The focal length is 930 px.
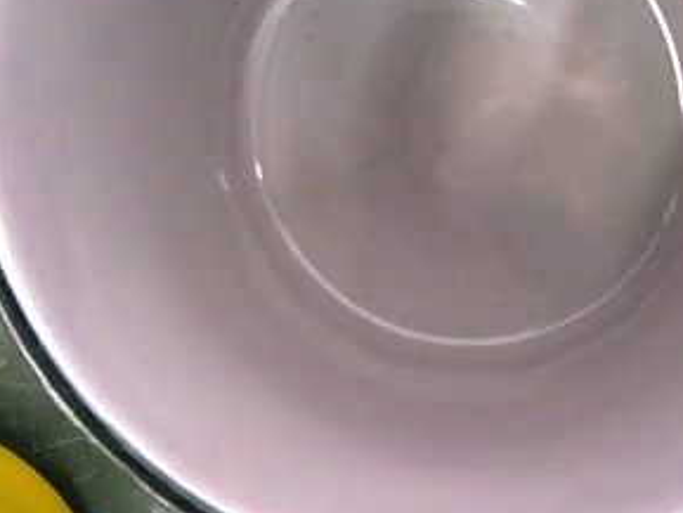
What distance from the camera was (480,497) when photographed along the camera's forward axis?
96 millimetres

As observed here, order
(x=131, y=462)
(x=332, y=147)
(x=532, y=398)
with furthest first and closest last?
(x=332, y=147), (x=532, y=398), (x=131, y=462)

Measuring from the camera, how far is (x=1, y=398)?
0.193 m

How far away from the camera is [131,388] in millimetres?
93

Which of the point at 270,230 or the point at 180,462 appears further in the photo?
the point at 270,230

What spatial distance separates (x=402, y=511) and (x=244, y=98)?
2.56 inches

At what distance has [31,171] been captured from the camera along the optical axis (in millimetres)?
93

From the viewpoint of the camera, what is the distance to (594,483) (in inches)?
3.66

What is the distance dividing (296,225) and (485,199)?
2.9 centimetres

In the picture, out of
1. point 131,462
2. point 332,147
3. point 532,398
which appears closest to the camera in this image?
point 131,462

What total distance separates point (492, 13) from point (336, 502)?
77mm

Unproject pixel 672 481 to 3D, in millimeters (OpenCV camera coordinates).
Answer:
(32, 22, 86)

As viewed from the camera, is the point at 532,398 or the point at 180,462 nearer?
the point at 180,462

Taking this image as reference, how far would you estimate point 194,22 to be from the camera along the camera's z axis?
0.383ft

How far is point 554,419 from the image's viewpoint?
11.2 cm

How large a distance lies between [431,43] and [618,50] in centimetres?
2.7

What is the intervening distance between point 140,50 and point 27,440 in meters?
0.113

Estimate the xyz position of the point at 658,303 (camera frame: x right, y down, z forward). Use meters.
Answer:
(0.044, 0.006, 0.124)

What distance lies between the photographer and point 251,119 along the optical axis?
13.6cm

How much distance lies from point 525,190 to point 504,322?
0.021m

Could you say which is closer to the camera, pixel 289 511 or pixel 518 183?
pixel 289 511

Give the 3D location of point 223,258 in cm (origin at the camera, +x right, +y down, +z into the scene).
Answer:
(-1.4, 0.1, 12.0)

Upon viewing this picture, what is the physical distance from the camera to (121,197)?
0.341 ft
